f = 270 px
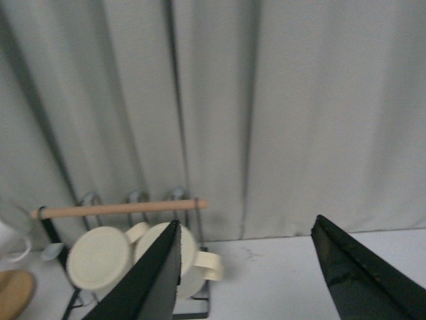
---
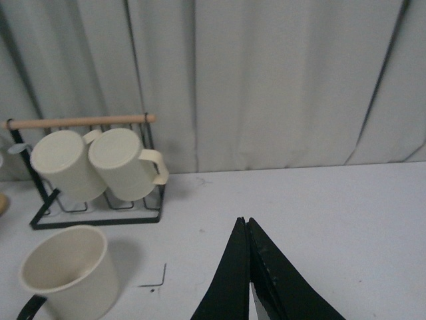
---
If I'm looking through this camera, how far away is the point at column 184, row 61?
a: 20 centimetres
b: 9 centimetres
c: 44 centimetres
c
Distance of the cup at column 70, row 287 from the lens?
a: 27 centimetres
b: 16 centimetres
a
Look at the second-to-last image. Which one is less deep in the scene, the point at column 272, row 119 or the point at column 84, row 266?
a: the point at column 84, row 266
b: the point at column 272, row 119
a
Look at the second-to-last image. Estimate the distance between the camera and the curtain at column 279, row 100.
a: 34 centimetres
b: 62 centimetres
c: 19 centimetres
a
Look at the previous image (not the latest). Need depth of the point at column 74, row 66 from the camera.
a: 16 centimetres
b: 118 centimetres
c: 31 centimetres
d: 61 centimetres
c
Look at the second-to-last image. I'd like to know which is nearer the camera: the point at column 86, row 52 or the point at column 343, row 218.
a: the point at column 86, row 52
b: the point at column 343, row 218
a
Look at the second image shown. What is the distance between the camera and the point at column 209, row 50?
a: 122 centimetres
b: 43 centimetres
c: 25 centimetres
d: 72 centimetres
b
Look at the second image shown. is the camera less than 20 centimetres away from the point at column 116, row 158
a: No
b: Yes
a
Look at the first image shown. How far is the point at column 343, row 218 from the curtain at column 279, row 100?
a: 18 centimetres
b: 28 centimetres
b
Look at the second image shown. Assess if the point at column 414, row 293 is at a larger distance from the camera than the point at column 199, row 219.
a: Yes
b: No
b
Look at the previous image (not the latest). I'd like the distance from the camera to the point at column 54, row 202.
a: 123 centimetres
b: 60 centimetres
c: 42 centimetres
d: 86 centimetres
c
